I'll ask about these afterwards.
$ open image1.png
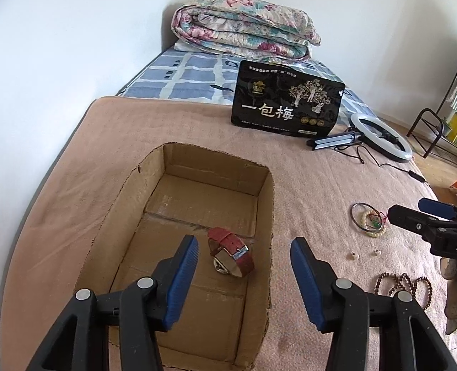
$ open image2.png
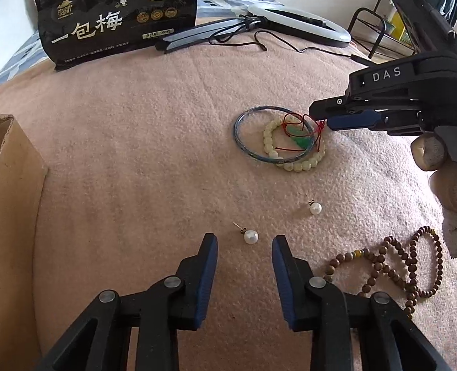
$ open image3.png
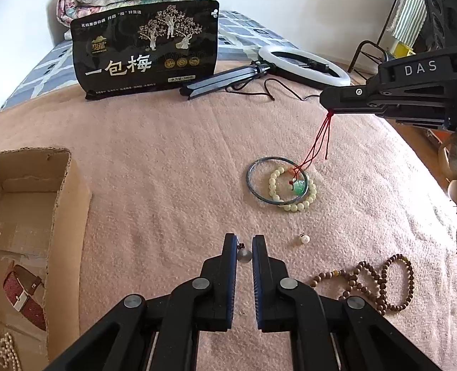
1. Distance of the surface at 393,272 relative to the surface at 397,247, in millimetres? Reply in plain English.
The 3D distance between the surface at 397,247 and the surface at 393,272 comes to 37 mm.
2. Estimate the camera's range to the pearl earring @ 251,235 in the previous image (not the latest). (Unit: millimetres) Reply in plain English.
From the look of it, the pearl earring @ 251,235 in the previous image (not the latest) is 133 mm from the camera.
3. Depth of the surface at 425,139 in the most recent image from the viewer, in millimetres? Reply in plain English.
Seen from the camera, the surface at 425,139 in the most recent image lies at a depth of 1123 mm.
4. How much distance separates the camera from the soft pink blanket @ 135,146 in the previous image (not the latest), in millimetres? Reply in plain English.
The depth of the soft pink blanket @ 135,146 in the previous image (not the latest) is 166 mm.
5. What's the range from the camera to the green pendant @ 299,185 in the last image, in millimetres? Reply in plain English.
The camera depth at the green pendant @ 299,185 in the last image is 245 mm.
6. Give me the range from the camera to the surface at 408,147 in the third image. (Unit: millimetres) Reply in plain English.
The z-distance from the camera to the surface at 408,147 in the third image is 355 mm.
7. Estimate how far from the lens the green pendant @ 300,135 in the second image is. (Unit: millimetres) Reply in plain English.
The green pendant @ 300,135 in the second image is at a depth of 189 mm.
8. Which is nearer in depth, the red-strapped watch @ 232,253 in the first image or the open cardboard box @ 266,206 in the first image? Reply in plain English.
Comparing the red-strapped watch @ 232,253 in the first image with the open cardboard box @ 266,206 in the first image, the nearer to the camera is the red-strapped watch.
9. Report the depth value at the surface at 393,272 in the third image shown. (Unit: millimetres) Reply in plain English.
From the lens, the surface at 393,272 in the third image shown is about 185 mm away.
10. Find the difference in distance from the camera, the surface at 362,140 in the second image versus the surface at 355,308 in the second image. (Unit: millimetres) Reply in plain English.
Along the optical axis, the surface at 362,140 in the second image is offset behind the surface at 355,308 in the second image by 138 mm.
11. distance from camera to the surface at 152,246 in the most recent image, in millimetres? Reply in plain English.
The distance between the lens and the surface at 152,246 in the most recent image is 183 mm.
